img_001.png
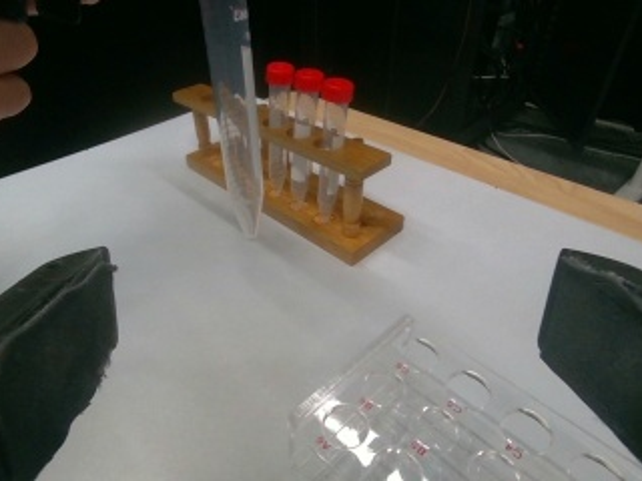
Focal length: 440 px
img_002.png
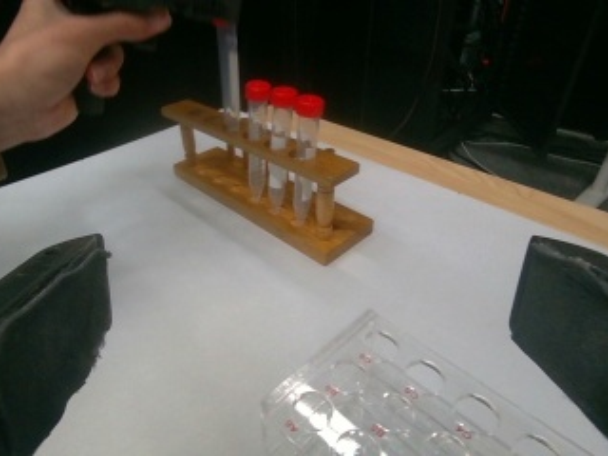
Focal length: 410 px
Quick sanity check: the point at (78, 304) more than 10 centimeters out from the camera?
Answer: no
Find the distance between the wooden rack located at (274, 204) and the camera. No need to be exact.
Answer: 39 centimeters, roughly.
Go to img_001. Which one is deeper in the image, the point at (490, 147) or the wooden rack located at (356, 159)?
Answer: The point at (490, 147) is the farther one.
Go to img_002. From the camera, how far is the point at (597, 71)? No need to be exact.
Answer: 173 centimeters.
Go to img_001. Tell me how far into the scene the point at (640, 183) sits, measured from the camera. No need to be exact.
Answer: Depth: 147 centimeters.
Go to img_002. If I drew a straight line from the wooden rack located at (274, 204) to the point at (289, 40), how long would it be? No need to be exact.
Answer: Around 129 centimeters.
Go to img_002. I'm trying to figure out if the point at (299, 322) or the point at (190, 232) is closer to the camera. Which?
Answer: The point at (299, 322) is closest.
